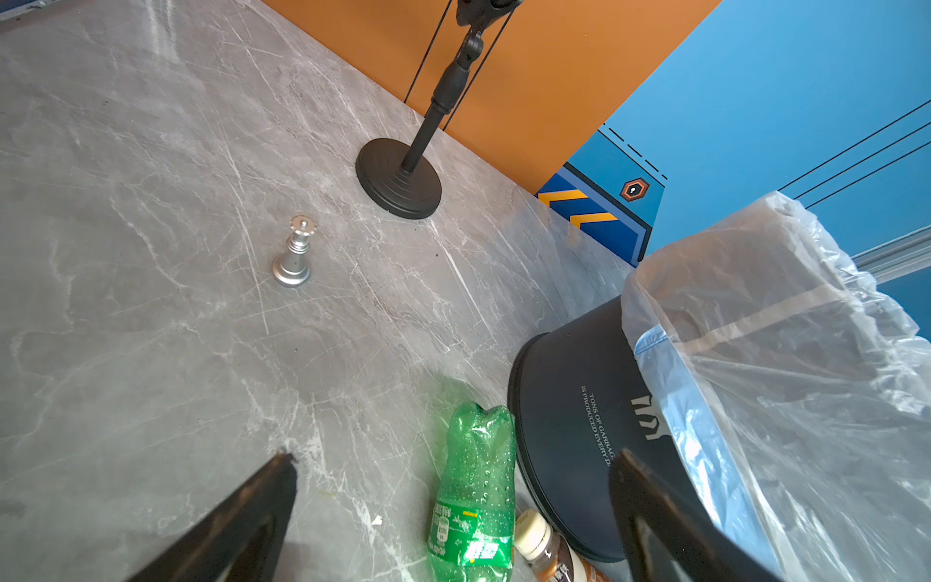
Operator: Counting pixel columns from the left edge, does the silver figurine at pixel [294, 258] sit in a higher-numbered column than the big green bottle at pixel [473, 498]?
Robot: No
Operator: After a vertical flip of this frame, where would the silver figurine at pixel [294, 258] appear: right or left?
Robot: Left
Operator: If fog creeps into the image from the top edge, which of the silver figurine at pixel [294, 258] or the big green bottle at pixel [473, 498] is swallowed first?
Robot: The silver figurine
